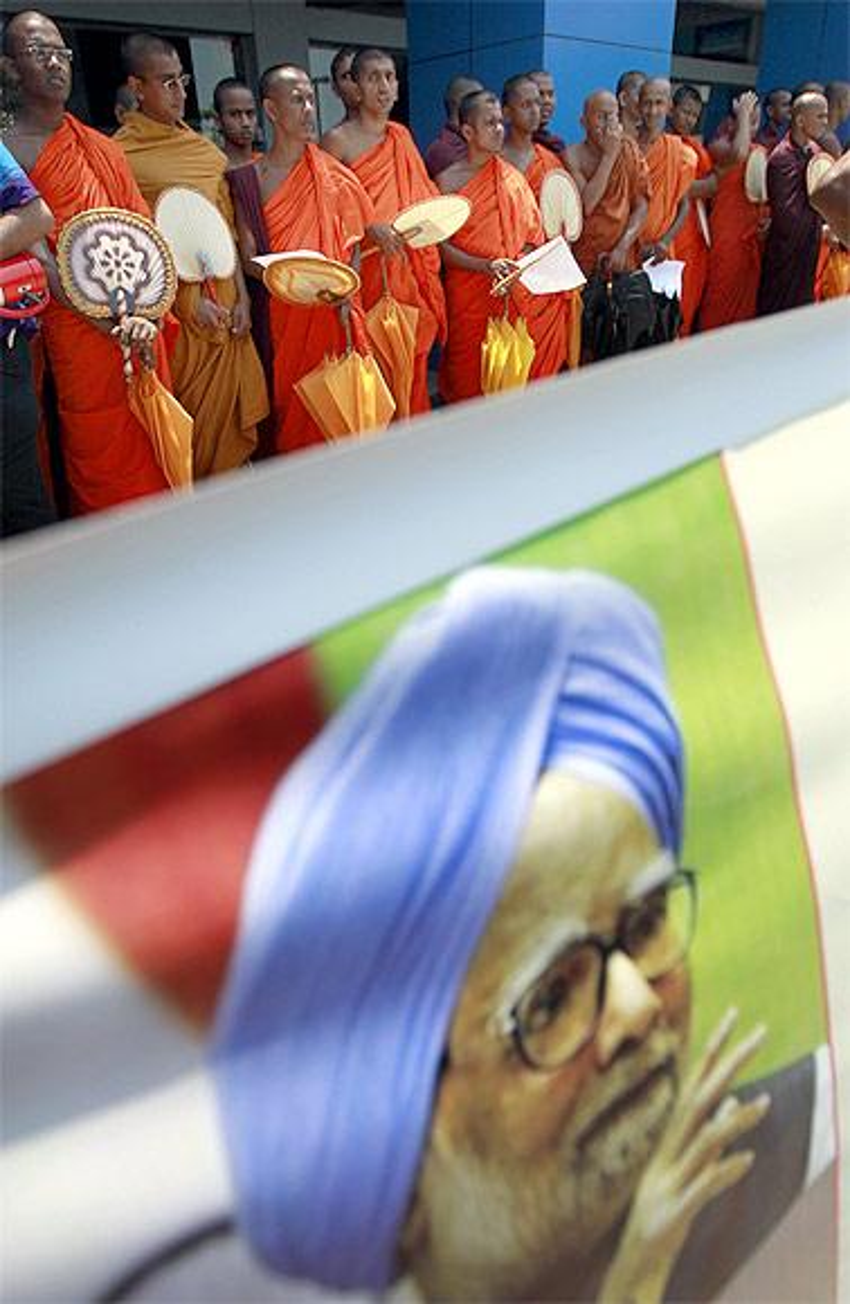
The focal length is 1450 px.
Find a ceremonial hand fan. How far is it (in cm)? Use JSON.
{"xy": [115, 268], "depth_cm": 433.6}
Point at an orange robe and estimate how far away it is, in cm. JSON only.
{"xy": [82, 347], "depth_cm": 458.7}
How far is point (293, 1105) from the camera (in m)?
1.543
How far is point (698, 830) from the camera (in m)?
1.798
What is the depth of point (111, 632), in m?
1.482
